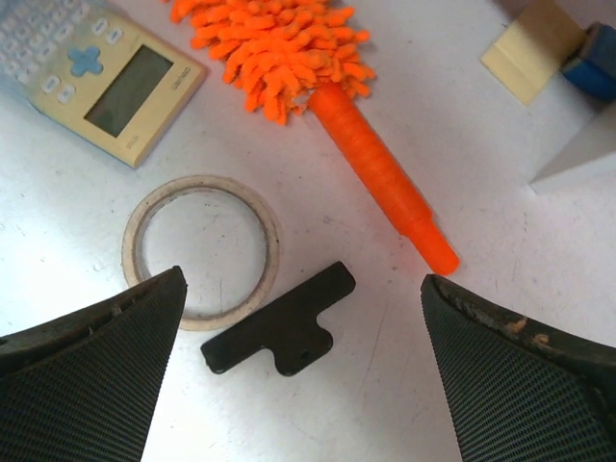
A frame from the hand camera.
Distance from the fingertips to the orange handle at [369, 156]: 111 mm.
Relative to my fingers, the calculator at [97, 72] is on my left.
The approach-axis offset between the TCP and the calculator at [97, 72] is 135 mm.
